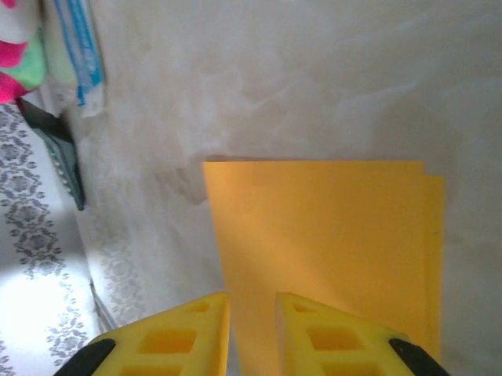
<question>gripper has to go right for the paper @ (321, 231)?</question>
<answer>Yes</answer>
<question>Ignoring left-right and up-down, how far ahead of the fingers along the gripper's axis is the paper @ (321, 231)? Use a full sentence.</question>
<answer>Along where the gripper points, the separation between its tips and the paper @ (321, 231) is 1.4cm.</answer>
